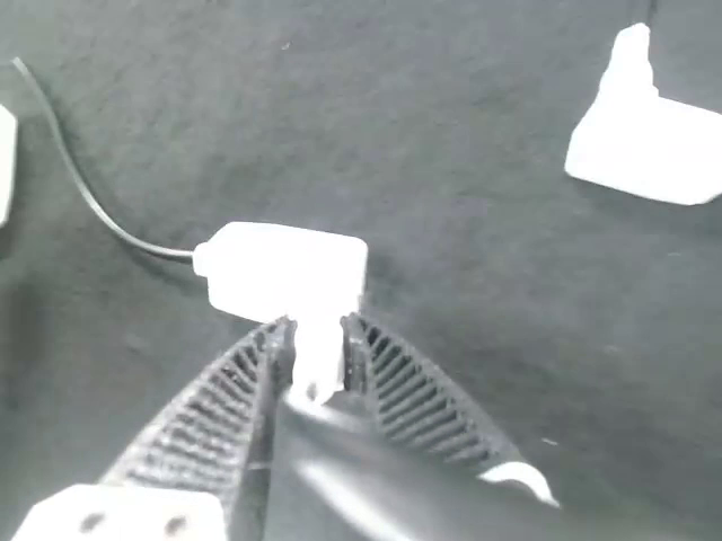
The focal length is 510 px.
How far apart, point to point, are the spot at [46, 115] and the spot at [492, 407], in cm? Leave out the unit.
21.7
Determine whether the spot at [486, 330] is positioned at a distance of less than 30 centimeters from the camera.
yes
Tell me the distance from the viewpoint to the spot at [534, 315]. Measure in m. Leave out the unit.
0.180
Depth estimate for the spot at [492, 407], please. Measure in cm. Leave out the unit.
17.3
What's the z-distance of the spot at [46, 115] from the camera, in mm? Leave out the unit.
222
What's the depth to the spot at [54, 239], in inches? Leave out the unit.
8.1
